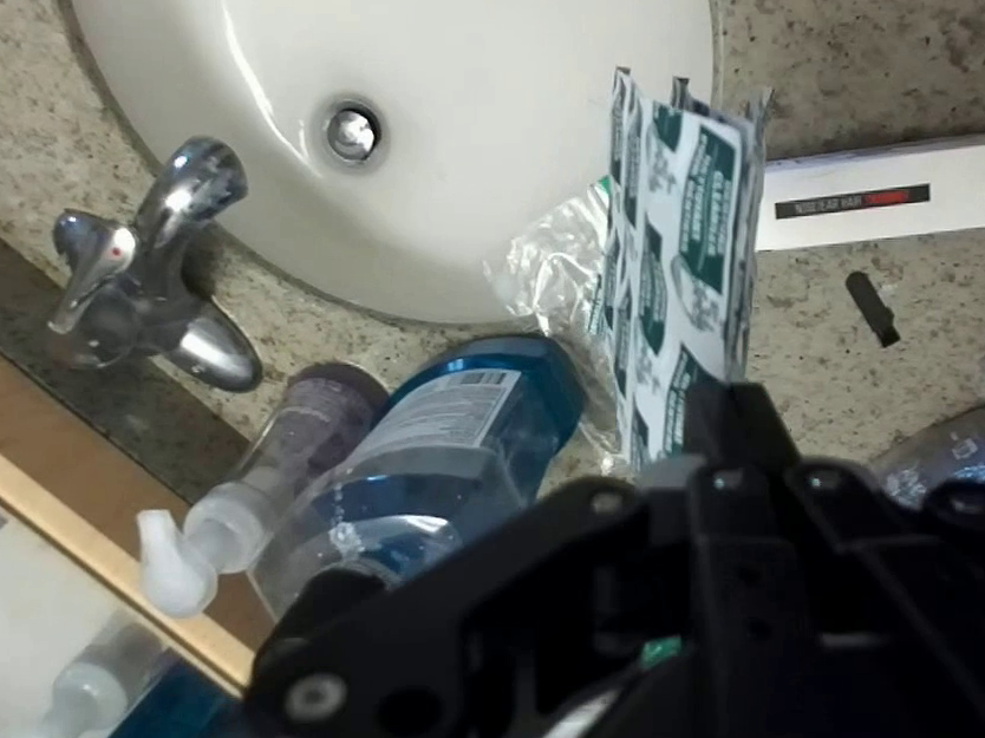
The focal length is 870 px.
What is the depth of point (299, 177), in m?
0.542
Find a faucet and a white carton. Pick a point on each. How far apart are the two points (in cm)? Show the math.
Faucet: pixel (158, 274), depth ≈ 48.1 cm
White carton: pixel (884, 196), depth ≈ 43.6 cm
Difference across the image ≈ 38.7 cm
Depth difference = 48.1 − 43.6 = 4.5 cm
Distance = √(difference across the image² + depth difference²) = √(38.7² + 4.5²) = 39.0 cm
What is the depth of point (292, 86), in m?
0.522
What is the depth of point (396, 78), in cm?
50.8
